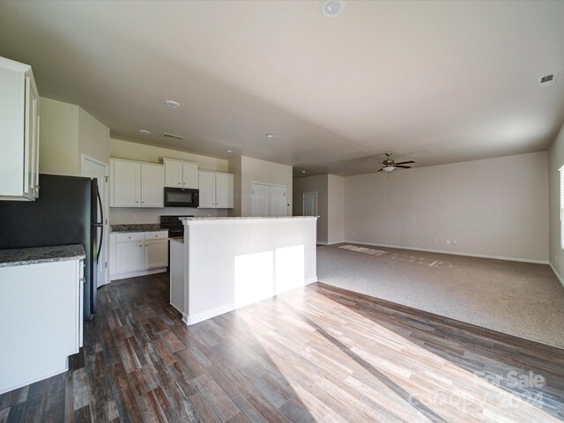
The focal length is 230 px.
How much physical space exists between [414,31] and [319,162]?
505cm

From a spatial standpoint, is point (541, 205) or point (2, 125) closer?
point (2, 125)

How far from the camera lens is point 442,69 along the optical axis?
237cm

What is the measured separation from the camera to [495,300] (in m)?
3.38

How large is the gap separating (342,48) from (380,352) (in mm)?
2782

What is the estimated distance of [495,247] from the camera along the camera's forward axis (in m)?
6.44

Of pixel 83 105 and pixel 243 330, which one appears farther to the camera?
pixel 83 105

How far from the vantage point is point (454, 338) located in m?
2.39

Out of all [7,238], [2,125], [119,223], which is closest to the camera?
[2,125]

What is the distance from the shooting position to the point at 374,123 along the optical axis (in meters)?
3.88

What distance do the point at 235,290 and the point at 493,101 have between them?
167 inches

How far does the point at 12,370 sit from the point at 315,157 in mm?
5982

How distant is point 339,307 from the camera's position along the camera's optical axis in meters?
3.15

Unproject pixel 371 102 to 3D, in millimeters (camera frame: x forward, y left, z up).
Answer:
(3129, -1203, 1464)

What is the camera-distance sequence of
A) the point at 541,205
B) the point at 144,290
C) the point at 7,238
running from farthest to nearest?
the point at 541,205
the point at 144,290
the point at 7,238

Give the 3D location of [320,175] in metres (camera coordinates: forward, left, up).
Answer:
(9.18, -1.51, 1.41)

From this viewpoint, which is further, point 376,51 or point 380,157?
point 380,157

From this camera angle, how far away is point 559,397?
1.64 m

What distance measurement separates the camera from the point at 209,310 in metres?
2.85

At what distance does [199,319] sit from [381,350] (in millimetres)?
1985

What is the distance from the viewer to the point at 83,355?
2.11 m

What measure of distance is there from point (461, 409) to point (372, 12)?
2806 mm

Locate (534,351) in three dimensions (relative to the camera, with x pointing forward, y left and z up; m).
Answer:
(2.18, -2.37, -1.31)
